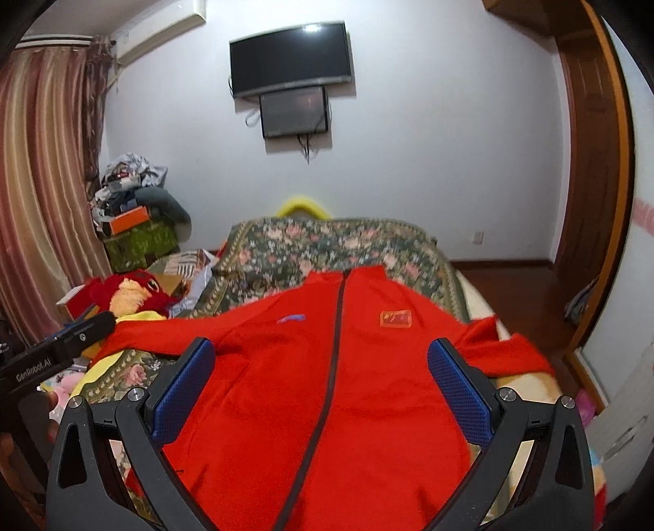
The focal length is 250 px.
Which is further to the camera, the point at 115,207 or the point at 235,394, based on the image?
the point at 115,207

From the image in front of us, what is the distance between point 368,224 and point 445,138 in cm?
97.8

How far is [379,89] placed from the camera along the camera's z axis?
117.9 cm

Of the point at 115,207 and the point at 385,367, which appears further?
the point at 115,207

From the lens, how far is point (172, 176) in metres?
1.53

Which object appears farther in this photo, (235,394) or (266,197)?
(266,197)

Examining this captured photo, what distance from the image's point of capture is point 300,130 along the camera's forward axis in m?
1.29

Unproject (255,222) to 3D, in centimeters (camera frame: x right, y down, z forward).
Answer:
(-22.3, -16.5, 84.6)

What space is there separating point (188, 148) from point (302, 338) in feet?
5.40

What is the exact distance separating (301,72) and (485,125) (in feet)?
3.97

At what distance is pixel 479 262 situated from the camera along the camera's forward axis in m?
1.61

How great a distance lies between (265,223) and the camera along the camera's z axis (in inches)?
33.47

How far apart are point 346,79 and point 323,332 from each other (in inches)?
54.22

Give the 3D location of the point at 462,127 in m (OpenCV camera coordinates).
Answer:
(0.902, -0.904, 1.215)

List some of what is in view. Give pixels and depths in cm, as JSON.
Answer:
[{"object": "red zip-up jacket", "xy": [328, 392], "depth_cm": 34.2}, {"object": "floral bed", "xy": [328, 241], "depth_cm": 82.3}]

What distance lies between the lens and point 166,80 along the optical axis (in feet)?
3.86

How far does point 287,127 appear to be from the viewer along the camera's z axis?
4.200 ft

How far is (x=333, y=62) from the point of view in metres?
1.07
